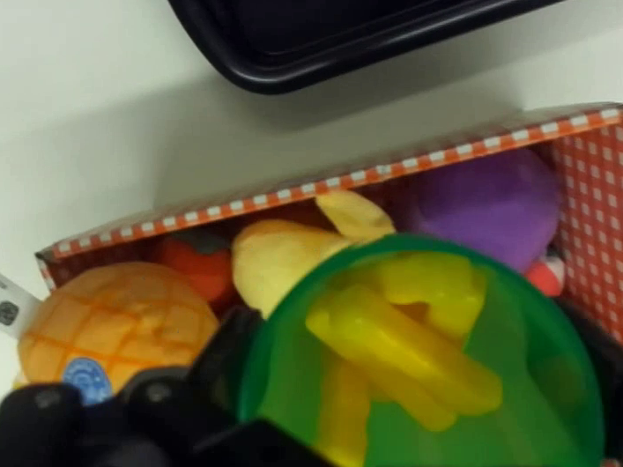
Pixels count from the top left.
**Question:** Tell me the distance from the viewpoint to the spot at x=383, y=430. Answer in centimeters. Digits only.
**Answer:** 18.1

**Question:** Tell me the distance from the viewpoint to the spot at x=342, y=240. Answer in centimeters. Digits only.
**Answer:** 29.5

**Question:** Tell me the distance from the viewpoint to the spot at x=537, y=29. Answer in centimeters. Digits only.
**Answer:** 33.5

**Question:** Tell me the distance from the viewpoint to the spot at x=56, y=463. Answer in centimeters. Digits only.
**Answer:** 9.3

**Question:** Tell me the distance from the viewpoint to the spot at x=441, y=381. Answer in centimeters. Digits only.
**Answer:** 17.2

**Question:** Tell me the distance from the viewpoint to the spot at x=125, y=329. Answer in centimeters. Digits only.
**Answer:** 25.3

